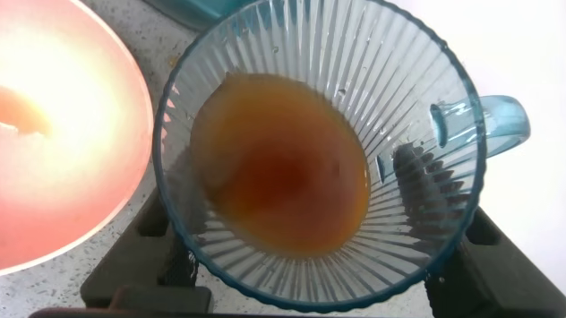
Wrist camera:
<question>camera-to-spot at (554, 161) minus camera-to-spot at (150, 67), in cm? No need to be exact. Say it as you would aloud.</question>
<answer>Eighteen centimetres</answer>
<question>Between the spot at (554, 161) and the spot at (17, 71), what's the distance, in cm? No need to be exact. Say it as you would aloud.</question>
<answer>Sixty-two centimetres</answer>
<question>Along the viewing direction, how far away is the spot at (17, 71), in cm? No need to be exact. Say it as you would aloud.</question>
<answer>Eighteen centimetres</answer>
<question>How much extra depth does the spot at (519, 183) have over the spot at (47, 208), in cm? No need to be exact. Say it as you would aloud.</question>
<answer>Twenty-seven centimetres</answer>
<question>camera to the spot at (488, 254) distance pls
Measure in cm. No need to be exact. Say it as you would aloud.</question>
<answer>Seven centimetres</answer>
